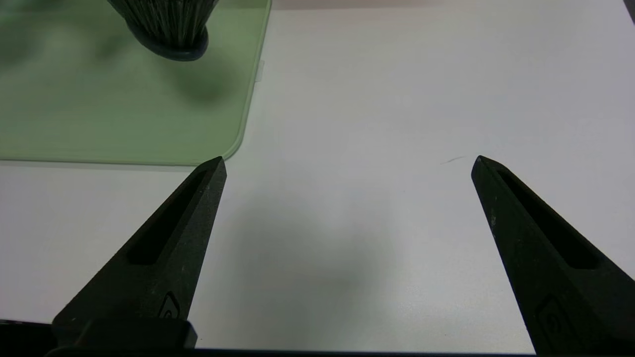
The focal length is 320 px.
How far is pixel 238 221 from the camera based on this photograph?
28.5cm

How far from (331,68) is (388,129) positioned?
9.8 centimetres

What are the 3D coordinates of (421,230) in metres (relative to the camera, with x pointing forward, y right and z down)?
(0.270, 0.085, 0.042)

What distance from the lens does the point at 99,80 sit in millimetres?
366

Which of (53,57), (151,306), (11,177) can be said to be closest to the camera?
(151,306)

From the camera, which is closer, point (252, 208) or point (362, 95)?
point (252, 208)

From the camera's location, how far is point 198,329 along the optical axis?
25.0 centimetres

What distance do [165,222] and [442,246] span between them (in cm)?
23.2

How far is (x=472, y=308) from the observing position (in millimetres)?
242

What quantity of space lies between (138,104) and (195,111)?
2.63 inches

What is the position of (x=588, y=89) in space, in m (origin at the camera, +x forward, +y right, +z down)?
(0.315, 0.265, -0.090)

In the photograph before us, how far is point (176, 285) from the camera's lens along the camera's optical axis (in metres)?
0.076

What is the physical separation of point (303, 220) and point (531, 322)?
0.212 metres

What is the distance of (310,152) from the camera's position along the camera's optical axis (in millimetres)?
309

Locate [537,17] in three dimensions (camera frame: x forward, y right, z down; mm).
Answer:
(360, 245, -185)

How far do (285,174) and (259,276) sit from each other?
0.310 ft

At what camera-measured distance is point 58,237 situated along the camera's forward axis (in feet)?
0.956

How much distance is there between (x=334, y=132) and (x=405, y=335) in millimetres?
187

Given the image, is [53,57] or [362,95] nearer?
[362,95]

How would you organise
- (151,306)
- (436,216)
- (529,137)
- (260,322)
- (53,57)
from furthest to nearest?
(53,57) > (529,137) > (436,216) > (260,322) > (151,306)

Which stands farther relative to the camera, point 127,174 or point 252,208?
point 127,174

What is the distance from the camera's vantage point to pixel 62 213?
30.1 centimetres

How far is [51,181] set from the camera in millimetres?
317
